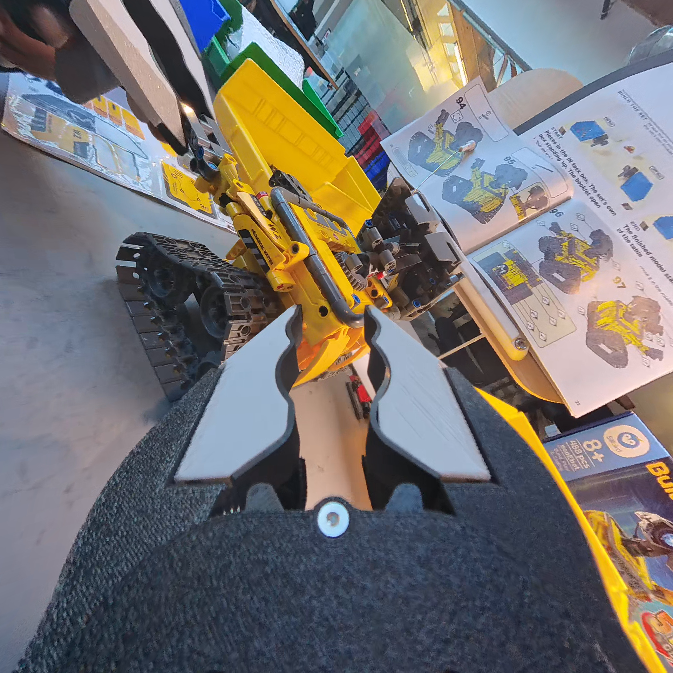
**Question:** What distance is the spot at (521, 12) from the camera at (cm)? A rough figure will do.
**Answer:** About 328 cm

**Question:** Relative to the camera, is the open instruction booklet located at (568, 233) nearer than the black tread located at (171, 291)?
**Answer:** No

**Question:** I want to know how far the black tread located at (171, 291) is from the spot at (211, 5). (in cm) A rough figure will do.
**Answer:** About 46 cm

